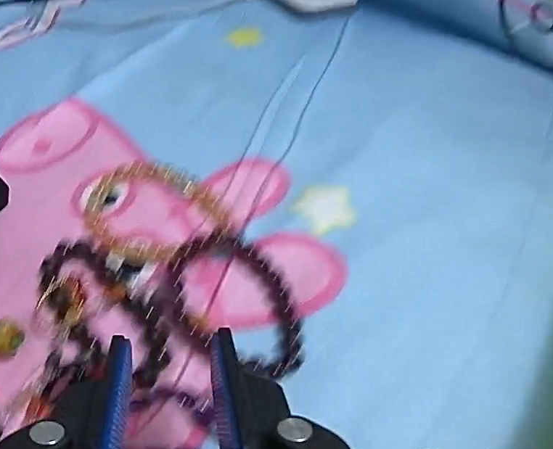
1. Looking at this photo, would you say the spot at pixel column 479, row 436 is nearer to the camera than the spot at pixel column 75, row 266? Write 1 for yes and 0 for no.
1
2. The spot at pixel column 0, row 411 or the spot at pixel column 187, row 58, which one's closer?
the spot at pixel column 0, row 411
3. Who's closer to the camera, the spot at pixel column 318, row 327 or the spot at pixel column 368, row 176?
the spot at pixel column 318, row 327
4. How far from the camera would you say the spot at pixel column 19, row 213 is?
20.3 centimetres
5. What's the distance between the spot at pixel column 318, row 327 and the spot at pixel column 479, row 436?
7.8 centimetres
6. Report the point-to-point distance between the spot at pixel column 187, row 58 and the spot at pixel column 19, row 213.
14.6 centimetres
